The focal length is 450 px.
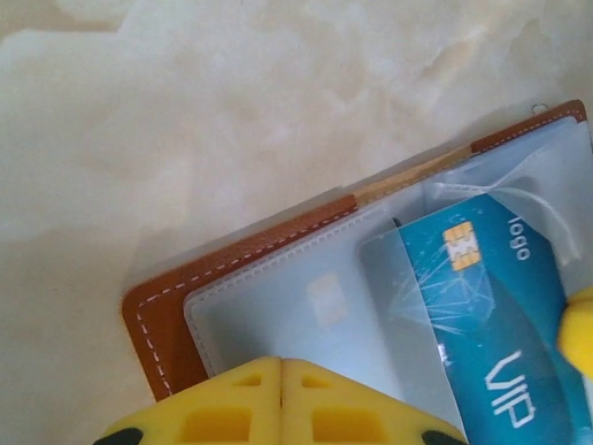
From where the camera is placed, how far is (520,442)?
4.89 inches

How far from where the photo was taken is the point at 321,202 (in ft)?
0.36

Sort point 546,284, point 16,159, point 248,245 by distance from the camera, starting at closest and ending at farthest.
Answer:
point 16,159 < point 248,245 < point 546,284

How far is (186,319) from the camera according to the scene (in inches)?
3.55

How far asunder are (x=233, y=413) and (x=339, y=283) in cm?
4.2

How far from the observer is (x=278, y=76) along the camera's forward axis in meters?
0.10

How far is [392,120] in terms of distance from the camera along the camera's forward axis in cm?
11.9

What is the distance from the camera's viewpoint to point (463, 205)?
0.377ft

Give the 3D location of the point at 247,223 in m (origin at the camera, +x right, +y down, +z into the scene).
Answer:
(-0.011, 0.000, 0.099)

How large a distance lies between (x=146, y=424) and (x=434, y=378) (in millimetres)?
76

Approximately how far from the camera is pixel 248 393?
0.07 metres

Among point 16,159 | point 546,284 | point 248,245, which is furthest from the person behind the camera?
point 546,284

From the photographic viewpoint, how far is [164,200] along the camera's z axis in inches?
3.52

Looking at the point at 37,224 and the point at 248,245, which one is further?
the point at 248,245

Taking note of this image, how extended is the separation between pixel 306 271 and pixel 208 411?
1.55 inches

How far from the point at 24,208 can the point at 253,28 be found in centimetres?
5.9

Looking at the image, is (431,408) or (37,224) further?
(431,408)

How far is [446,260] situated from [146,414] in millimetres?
78

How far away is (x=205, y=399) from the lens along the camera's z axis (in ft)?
0.24

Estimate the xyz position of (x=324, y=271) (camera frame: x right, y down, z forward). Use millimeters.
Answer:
(6, 11, 103)

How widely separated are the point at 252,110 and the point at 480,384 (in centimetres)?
9.0

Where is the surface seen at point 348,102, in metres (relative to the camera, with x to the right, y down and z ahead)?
(0.013, -0.029, 0.112)
